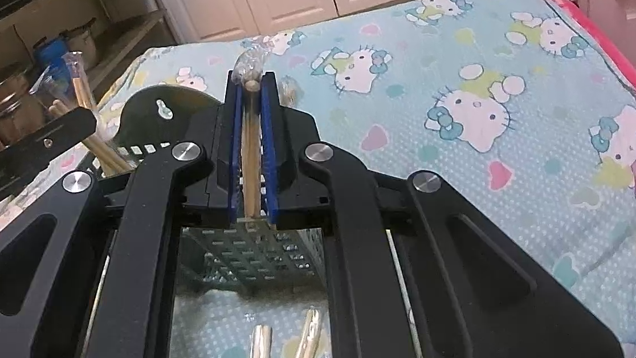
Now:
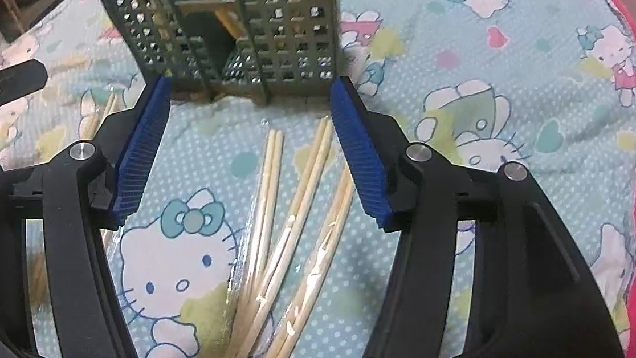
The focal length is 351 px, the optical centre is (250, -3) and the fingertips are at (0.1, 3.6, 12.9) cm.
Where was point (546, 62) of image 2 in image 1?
[558, 188]
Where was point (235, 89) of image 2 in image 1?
[218, 284]
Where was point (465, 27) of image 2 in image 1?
[463, 170]
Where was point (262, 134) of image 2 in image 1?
[249, 329]
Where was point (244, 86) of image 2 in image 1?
[226, 283]
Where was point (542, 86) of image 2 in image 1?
[552, 226]
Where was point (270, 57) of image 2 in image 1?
[244, 266]
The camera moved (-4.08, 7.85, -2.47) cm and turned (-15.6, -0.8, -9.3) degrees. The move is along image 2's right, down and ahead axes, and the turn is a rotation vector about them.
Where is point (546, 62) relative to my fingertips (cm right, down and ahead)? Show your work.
In image 1: (558, 188)
Lens distortion: too large to triangulate
Depth ≈ 21.6 cm
Right of the camera ≈ 25.4 cm
Down from the camera ≈ 5.6 cm
From the fingertips = (right, down, depth) - fingertips = (25.4, 5.6, 21.6) - (0.1, 3.6, 12.9) = (25.3, 2.0, 8.7) cm
Would the fingertips close on that exact spot? no
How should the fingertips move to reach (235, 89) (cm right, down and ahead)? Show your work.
In image 1: (218, 284)
Lens distortion: too large to triangulate
Depth ≈ 28.1 cm
Right of the camera = (x - centre x) × depth / focal length = (235 - 250) × 28.1 / 351 = -1.2 cm
Down from the camera = (y - centre y) × depth / focal length = (89 - (-3)) × 28.1 / 351 = 7.4 cm
From the fingertips = (right, down, depth) - fingertips = (-1.2, 7.4, 28.1) - (0.1, 3.6, 12.9) = (-1.3, 3.8, 15.2) cm
Would the fingertips close on that exact spot? no
